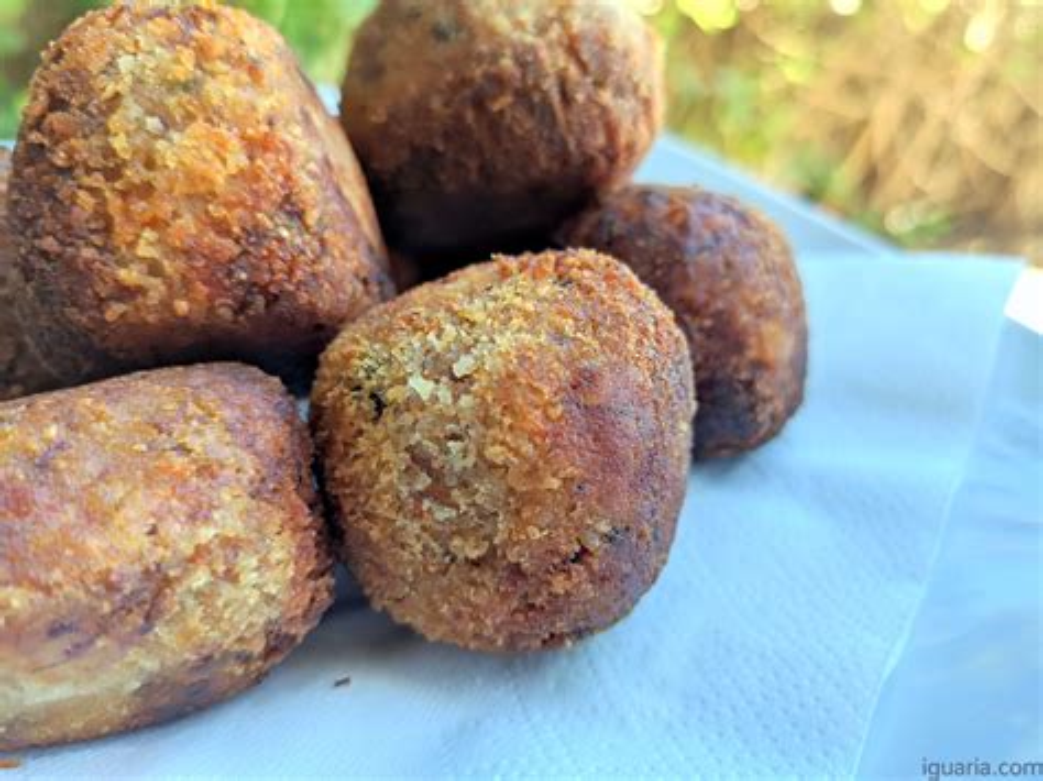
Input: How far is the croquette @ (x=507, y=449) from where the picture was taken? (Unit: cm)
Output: 14.7 cm
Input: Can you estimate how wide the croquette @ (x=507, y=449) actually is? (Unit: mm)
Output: 34 mm
